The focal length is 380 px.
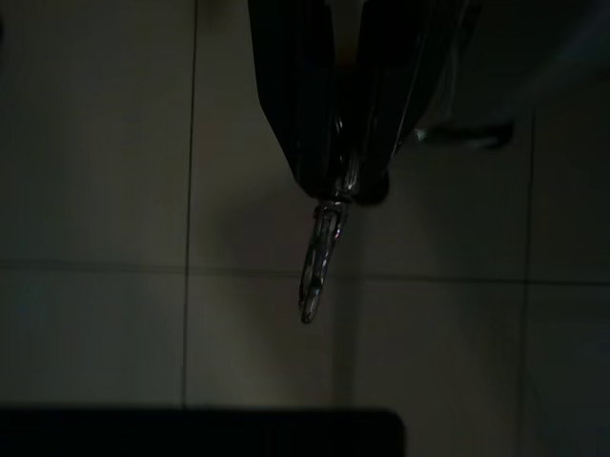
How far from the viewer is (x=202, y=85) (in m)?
0.644

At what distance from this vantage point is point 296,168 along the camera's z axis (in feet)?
0.292

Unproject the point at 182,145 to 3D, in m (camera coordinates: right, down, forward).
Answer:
(-0.208, -0.151, 0.648)

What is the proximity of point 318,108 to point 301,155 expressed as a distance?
12mm

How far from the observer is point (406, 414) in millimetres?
658

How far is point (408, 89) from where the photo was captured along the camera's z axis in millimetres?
74

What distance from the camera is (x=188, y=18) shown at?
0.647 meters

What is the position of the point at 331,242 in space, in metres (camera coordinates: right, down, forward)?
(0.006, 0.002, 0.095)

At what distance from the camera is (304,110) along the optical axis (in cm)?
7.7

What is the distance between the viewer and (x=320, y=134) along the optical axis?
0.264ft

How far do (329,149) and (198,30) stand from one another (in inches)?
26.50

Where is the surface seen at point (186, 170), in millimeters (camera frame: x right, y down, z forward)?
(-202, -107, 648)

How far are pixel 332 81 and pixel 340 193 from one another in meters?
0.026

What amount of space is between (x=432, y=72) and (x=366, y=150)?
0.065 feet

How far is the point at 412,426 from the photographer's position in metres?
0.659

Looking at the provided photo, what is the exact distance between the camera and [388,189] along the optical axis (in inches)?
25.21

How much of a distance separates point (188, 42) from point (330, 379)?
0.623 metres
